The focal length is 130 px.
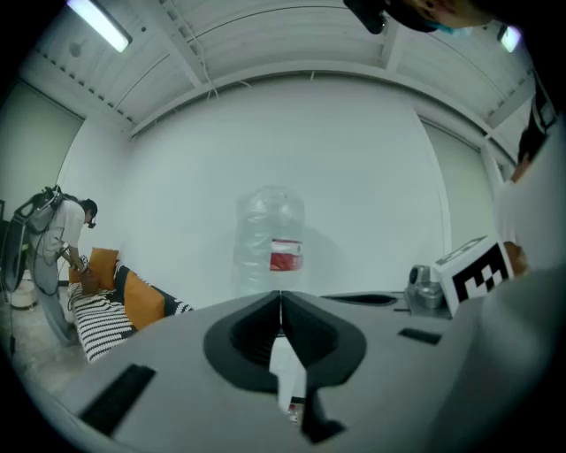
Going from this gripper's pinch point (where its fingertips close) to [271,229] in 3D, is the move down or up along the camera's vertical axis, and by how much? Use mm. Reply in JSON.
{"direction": "up", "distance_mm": 42}

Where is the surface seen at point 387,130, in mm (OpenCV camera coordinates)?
(759, -696, 698)

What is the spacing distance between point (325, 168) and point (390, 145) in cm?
52.5

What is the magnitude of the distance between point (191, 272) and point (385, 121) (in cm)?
177.1

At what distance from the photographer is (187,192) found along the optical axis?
0.870 metres

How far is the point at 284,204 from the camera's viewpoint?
1.419 feet

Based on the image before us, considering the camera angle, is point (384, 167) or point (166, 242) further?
point (166, 242)

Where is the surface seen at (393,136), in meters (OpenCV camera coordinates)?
(0.791, -0.640, 0.684)

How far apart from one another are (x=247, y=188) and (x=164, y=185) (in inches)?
34.87

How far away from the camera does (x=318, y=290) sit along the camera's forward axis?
619 millimetres

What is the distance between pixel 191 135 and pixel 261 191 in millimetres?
1250

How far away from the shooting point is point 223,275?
0.722 meters

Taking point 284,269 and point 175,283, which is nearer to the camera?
point 284,269

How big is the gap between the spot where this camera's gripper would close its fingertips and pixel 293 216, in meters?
0.352

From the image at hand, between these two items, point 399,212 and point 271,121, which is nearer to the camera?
point 399,212

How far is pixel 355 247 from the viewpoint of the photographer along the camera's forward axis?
0.628 m

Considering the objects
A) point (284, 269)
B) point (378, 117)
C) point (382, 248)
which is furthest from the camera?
point (378, 117)

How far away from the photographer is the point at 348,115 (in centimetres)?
76.4

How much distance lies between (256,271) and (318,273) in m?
0.367

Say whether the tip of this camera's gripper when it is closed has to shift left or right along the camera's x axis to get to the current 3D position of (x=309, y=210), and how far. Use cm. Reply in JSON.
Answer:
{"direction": "right", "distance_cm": 13.3}

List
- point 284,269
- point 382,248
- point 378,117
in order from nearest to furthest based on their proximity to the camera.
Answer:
point 284,269 → point 382,248 → point 378,117

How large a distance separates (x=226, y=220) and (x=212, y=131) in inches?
33.94

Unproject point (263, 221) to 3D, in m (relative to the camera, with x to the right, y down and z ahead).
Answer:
(-0.061, -0.014, 0.415)

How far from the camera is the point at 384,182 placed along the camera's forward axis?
2.149ft

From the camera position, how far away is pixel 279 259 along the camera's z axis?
15.82 inches

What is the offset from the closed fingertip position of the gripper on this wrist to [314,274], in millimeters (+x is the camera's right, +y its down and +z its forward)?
(147, 191, 527)

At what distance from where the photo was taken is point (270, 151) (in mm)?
803
